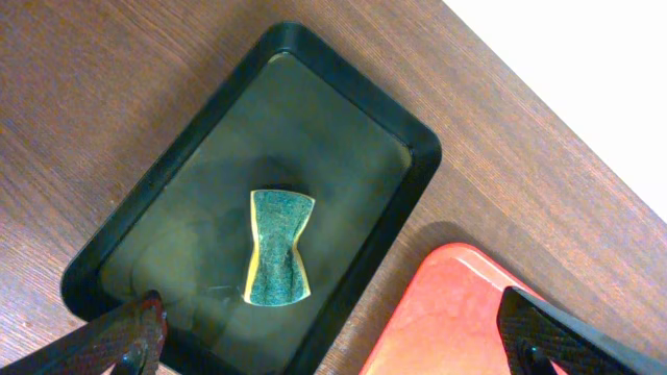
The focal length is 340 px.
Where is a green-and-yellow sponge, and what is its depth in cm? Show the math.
Location: (279, 248)
Opposite edges: (276, 306), (282, 189)
Apparent size = sqrt((282 - 276)**2 + (306 - 189)**2) = 117 px
True size ~ 9.3 cm
Depth = focal length * true size / apparent size = 340 * 9.3 / 117 = 27.0 cm
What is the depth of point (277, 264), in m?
0.271
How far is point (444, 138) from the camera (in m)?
0.365
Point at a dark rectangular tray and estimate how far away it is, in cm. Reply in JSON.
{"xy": [344, 136], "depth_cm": 32.8}
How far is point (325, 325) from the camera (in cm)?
29.7
